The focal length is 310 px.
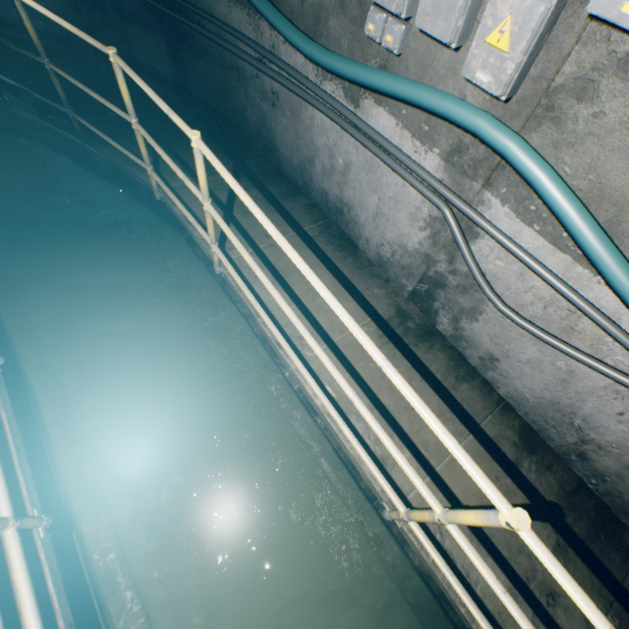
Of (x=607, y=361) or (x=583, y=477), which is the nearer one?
(x=607, y=361)

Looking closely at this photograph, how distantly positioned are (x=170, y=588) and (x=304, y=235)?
10.9ft

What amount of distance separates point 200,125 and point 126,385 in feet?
11.2

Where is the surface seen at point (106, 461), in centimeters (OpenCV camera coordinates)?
(-191, 135, 289)

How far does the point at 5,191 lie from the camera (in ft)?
14.4

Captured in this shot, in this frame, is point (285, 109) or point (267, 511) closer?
point (267, 511)

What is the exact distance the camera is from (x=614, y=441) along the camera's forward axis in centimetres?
211

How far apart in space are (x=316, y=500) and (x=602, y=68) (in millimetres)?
3478

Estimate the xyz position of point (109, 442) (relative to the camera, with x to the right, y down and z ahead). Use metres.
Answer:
(-1.94, 1.21, 2.97)

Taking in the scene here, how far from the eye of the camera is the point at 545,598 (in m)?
2.02

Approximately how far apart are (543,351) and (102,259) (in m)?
4.79

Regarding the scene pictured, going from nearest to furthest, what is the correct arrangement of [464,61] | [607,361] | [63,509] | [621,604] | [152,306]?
[464,61] < [607,361] < [621,604] < [63,509] < [152,306]

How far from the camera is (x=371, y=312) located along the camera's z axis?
118 inches

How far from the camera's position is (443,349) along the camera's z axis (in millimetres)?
2893

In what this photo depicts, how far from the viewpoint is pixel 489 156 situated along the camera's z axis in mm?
1930

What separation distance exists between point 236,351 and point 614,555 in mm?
3565

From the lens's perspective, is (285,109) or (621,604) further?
(285,109)

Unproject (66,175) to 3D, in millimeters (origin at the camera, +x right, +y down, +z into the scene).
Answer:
(-3582, -2007, 4539)

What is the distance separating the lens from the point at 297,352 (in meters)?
2.66

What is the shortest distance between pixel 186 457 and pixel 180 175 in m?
2.53

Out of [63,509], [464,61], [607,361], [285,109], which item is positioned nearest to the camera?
[464,61]

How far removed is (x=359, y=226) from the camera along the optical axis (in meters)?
3.26

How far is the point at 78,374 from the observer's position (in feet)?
10.7
